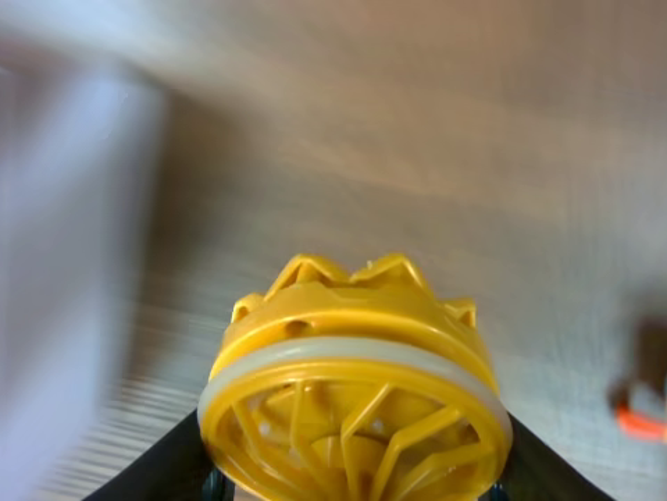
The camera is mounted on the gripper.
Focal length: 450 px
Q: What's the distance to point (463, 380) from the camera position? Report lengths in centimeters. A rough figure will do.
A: approximately 7cm
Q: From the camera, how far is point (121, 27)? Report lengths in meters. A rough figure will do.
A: approximately 0.19m
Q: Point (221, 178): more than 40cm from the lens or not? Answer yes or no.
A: no
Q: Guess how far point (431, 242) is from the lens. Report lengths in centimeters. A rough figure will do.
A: approximately 20cm
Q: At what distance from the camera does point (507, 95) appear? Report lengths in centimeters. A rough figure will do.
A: approximately 18cm
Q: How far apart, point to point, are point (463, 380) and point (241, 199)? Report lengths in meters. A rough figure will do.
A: approximately 0.16m
